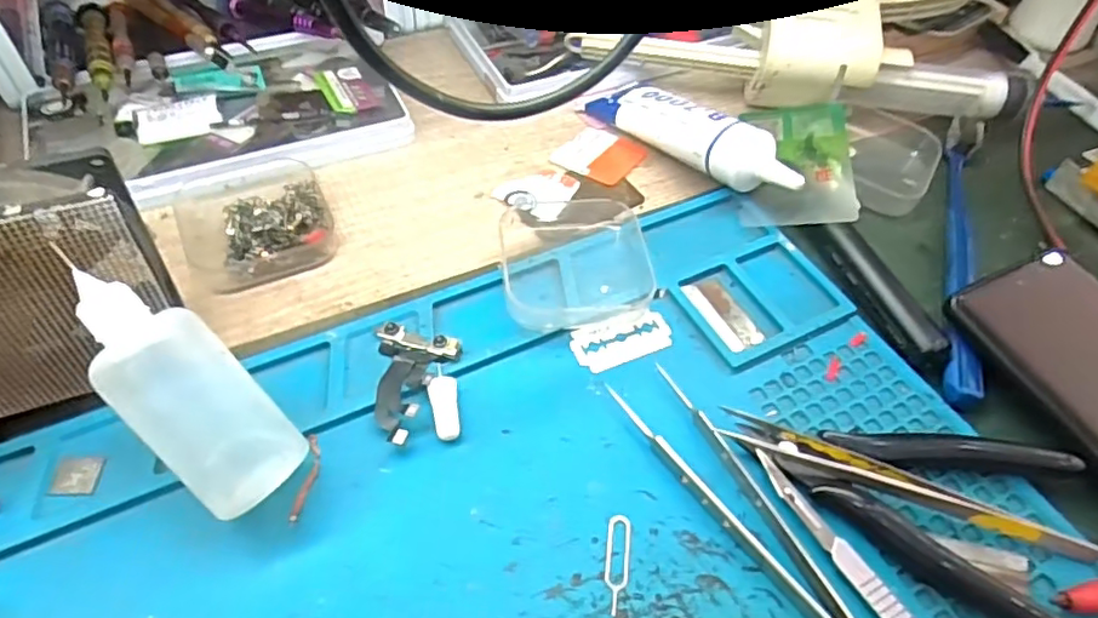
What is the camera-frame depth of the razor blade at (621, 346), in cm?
28.5
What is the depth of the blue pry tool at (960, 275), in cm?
32.2
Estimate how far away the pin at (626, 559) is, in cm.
22.9
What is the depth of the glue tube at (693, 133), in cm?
34.8
